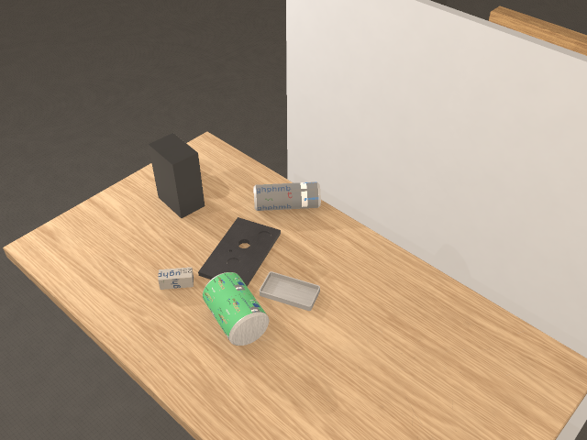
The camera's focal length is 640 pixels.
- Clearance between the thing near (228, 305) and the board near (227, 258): 1.4 cm
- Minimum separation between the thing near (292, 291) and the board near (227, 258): 2.7 cm
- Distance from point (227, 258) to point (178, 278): 10.6 cm
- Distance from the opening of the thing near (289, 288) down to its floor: 1.0 cm
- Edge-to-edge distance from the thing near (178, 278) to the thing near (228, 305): 5.5 cm
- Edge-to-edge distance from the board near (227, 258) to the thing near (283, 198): 3.0 cm
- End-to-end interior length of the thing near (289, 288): 9.5 cm
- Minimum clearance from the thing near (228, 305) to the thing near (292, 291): 3.1 cm
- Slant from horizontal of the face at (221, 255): 0 deg
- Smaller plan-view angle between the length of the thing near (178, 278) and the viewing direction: 84 deg
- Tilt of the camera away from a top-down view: 47 deg
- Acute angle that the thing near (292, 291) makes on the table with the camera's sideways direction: 22 deg
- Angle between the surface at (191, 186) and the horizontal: 90 deg
